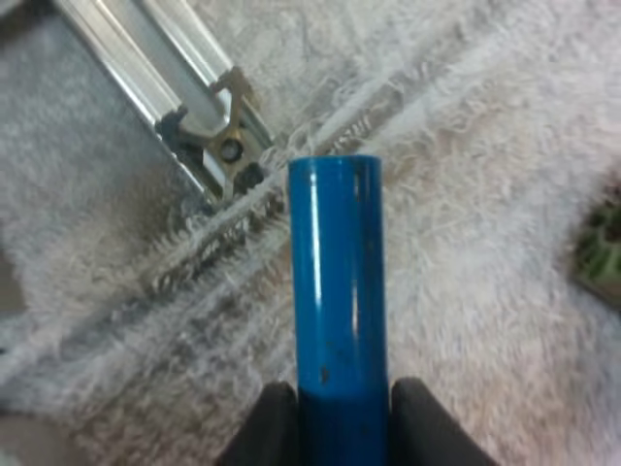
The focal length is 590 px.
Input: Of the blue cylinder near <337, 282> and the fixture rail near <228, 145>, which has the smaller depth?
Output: The blue cylinder
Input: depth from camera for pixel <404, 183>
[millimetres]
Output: About 165 millimetres
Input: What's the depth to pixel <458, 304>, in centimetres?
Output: About 16.4 centimetres
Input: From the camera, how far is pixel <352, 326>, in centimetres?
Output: About 9.1 centimetres
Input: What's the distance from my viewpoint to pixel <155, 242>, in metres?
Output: About 0.156 metres
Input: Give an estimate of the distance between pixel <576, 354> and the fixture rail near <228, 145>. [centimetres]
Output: About 11.1 centimetres
